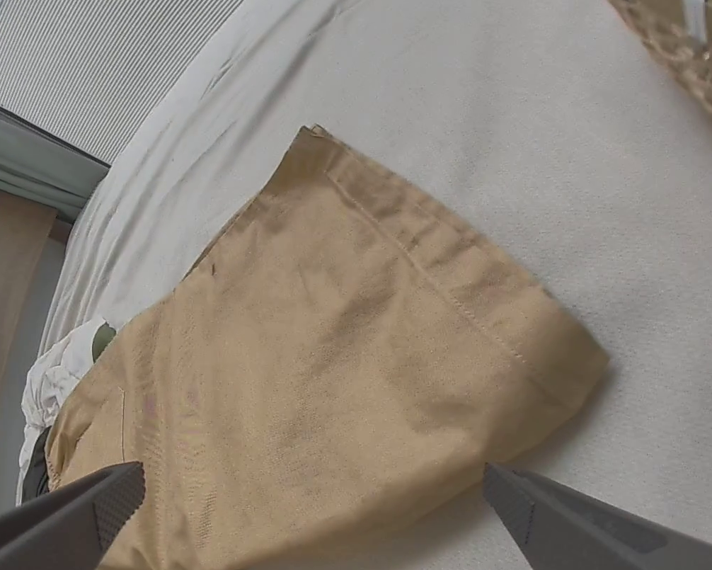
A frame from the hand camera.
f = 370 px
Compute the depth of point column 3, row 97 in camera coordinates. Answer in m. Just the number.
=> 0.787
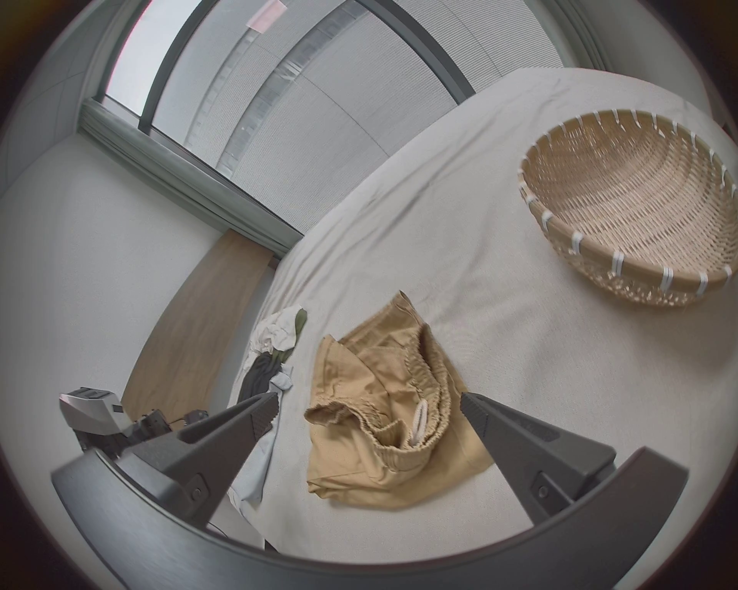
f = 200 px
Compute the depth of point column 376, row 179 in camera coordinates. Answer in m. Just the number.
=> 0.802
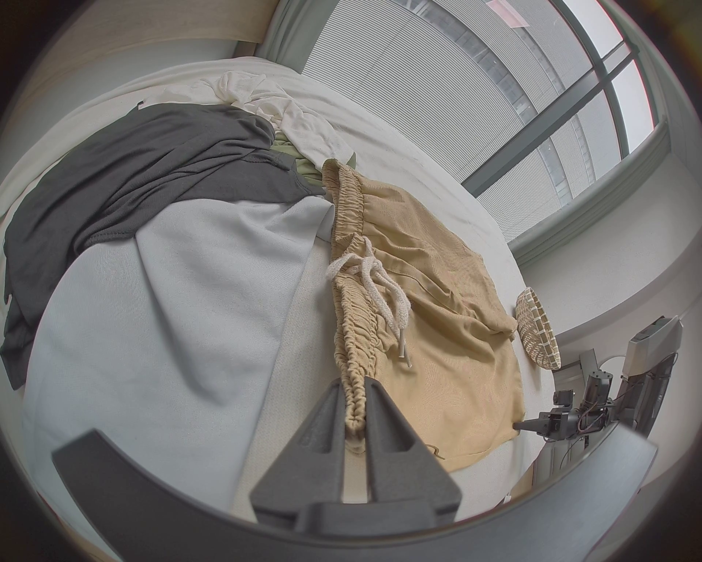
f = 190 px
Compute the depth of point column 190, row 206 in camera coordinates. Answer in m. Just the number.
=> 0.106
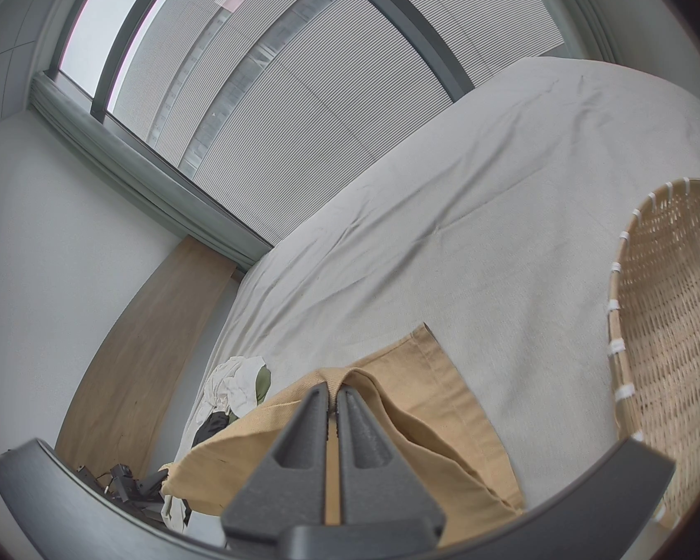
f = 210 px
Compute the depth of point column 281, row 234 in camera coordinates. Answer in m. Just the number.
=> 1.268
